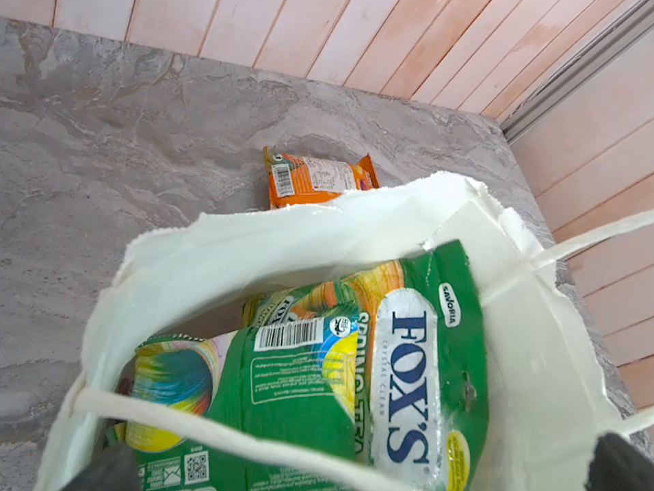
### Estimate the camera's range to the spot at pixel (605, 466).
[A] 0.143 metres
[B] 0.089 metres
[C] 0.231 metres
B

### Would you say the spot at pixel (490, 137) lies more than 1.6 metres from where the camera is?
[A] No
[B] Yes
A

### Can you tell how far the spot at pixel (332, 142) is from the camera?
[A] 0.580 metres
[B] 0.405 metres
A

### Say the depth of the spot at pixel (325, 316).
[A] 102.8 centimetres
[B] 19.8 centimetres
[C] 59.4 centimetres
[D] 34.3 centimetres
B

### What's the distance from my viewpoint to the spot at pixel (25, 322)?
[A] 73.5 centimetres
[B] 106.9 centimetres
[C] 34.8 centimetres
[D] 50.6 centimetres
C

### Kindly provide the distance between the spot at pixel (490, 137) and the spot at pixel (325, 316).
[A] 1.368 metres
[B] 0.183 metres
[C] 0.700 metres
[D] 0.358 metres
C

